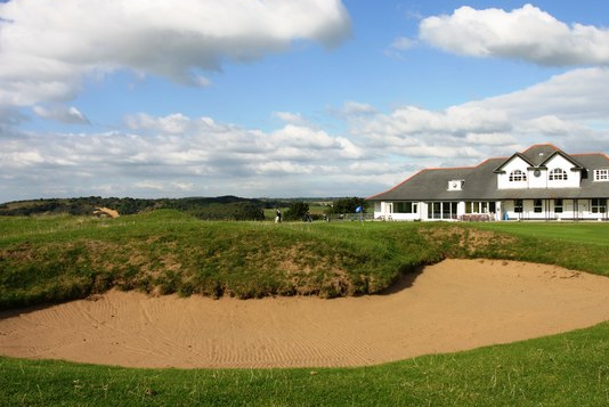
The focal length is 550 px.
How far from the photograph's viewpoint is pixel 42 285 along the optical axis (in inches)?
632

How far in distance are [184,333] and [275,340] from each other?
2.42 meters

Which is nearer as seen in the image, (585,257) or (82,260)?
(82,260)

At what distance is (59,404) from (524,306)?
14.5 m

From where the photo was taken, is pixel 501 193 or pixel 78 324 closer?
pixel 78 324

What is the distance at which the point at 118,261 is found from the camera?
57.4 feet

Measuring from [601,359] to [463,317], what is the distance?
7.48 metres

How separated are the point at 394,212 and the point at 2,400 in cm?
6358

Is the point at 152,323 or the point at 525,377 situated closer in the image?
the point at 525,377

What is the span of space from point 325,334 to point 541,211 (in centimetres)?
5365

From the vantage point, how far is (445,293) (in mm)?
18924

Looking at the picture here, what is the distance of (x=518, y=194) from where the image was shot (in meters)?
61.0

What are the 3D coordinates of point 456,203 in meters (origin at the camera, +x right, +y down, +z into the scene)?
(18.27, 0.01, 65.39)

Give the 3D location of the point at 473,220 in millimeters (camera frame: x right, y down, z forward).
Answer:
(18739, 1900, 60224)

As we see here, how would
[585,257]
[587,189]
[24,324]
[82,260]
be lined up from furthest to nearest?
[587,189]
[585,257]
[82,260]
[24,324]

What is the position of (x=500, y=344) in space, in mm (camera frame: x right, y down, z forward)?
(4151, 3002, 11550)

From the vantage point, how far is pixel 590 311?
1598cm

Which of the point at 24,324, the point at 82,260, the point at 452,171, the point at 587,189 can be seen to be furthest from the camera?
the point at 452,171

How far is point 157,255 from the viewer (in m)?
17.9

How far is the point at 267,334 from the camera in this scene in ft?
47.4

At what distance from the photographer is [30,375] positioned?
8118 mm

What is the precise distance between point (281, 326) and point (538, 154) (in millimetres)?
56356

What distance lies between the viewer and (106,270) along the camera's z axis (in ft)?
55.9
